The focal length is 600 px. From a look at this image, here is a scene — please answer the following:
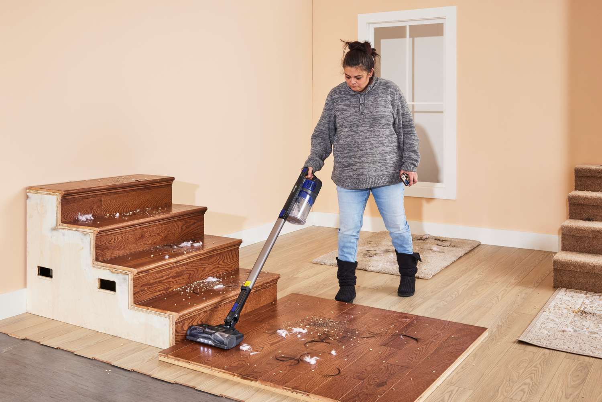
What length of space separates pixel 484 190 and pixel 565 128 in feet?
2.33

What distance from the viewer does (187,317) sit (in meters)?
2.48

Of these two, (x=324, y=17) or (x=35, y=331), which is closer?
(x=35, y=331)

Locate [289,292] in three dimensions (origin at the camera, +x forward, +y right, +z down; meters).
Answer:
(3.25, -0.06, 0.50)

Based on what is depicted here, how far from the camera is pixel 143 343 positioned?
8.29 feet

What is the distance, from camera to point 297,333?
255 cm

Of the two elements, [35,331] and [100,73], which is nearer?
[35,331]

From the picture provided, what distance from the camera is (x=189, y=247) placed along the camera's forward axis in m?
2.96

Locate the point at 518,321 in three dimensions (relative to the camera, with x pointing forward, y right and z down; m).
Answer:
(2.79, 1.01, 0.56)

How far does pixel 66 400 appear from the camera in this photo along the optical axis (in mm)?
2020

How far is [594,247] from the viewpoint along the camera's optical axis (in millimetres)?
3406

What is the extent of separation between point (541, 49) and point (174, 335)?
320 cm

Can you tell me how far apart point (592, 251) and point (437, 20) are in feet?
6.86

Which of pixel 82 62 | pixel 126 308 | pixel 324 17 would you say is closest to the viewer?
pixel 126 308

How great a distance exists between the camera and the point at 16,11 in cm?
279

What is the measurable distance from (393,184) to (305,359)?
107 centimetres

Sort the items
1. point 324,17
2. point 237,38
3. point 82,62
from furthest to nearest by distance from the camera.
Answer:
point 324,17 > point 237,38 > point 82,62

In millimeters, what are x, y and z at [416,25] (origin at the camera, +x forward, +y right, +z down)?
(5531, 1066, -1615)

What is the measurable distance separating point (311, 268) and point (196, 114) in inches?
49.5

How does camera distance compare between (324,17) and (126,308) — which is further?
(324,17)

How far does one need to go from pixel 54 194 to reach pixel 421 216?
9.43ft

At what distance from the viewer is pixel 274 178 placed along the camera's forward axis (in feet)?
15.5

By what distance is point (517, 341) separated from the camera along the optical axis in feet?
8.34
